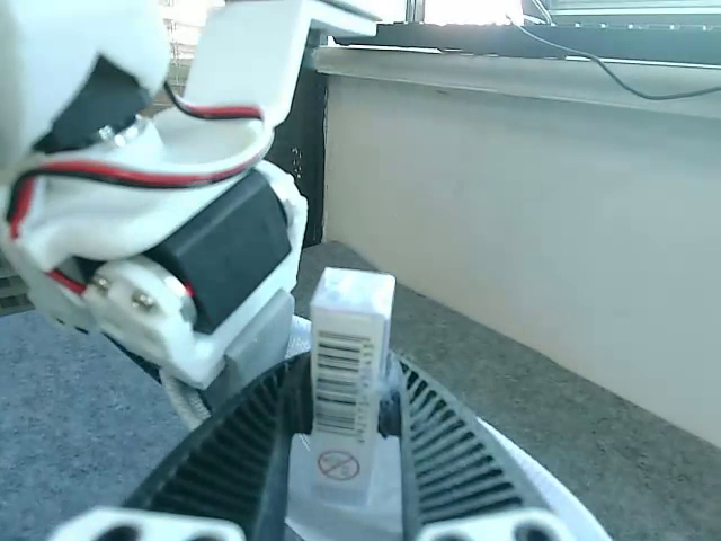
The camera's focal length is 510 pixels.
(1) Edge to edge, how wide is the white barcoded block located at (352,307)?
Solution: ~1.6 centimeters
